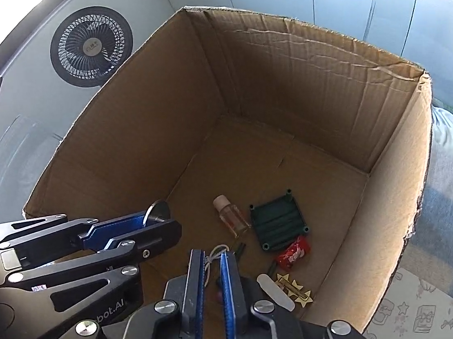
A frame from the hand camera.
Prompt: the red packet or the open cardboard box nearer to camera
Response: Of the two, the red packet and the open cardboard box, the one nearest the camera is the open cardboard box.

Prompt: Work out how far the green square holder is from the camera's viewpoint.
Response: The green square holder lies at roughly 320 mm from the camera.

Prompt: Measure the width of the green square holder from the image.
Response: The true width of the green square holder is 67 mm.

